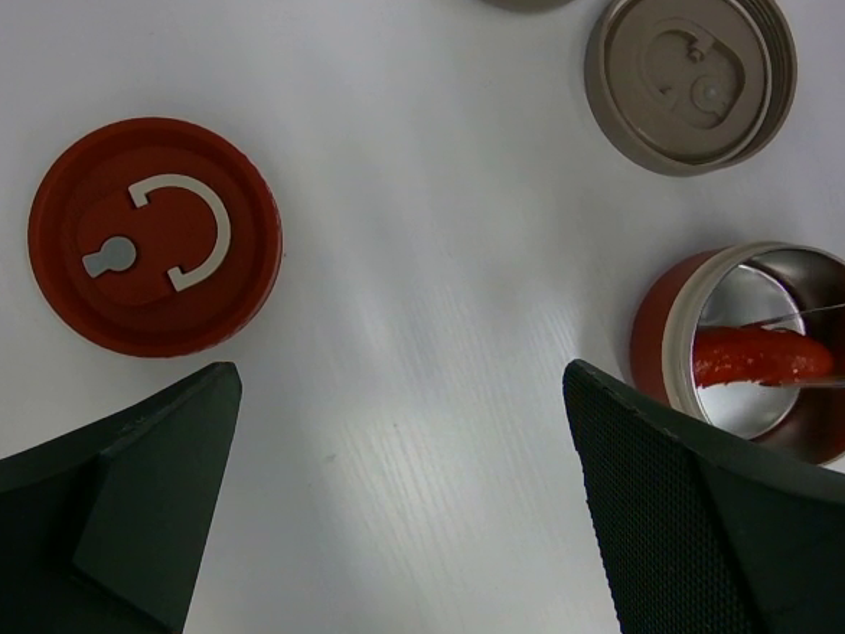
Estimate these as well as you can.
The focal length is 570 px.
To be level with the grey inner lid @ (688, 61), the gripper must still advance 8.9 inches.
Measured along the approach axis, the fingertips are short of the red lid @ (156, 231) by 4.5 inches.
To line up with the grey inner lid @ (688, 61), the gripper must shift right.
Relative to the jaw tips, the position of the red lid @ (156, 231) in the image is higher.
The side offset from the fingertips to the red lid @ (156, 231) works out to 4.5 inches left.
